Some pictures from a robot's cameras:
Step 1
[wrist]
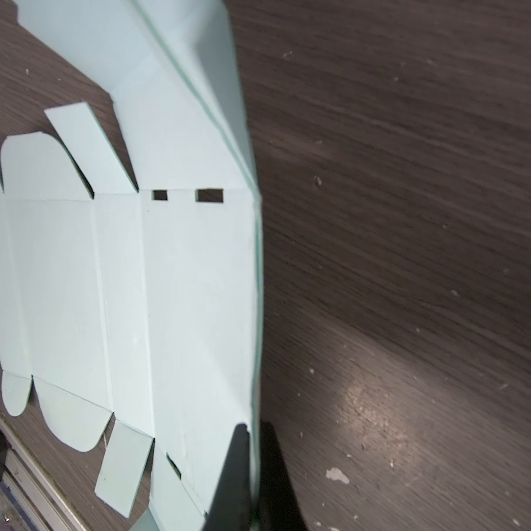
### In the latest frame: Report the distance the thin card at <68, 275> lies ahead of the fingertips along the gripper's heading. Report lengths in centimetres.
11.2

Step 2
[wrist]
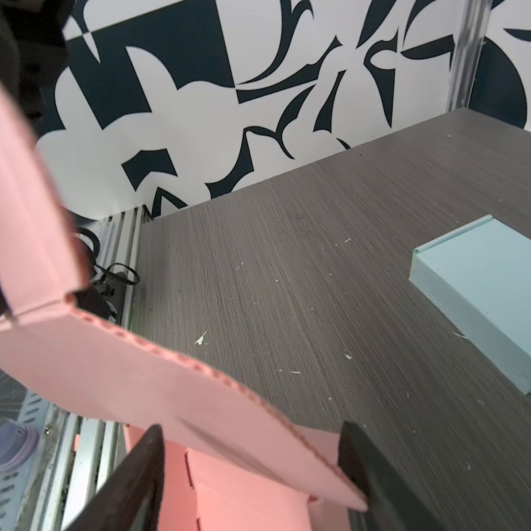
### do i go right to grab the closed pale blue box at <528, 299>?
Yes.

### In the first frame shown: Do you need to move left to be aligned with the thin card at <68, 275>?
Yes.

